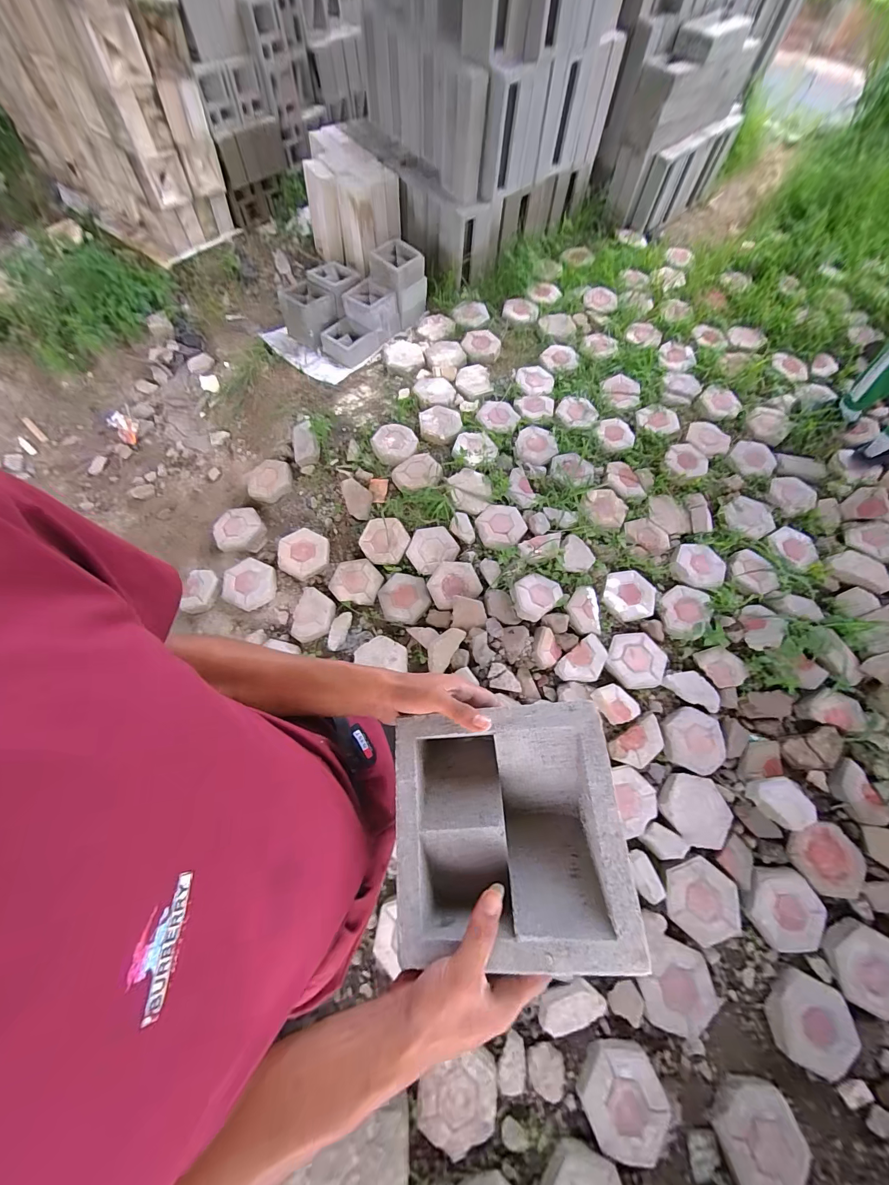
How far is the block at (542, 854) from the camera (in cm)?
35.6
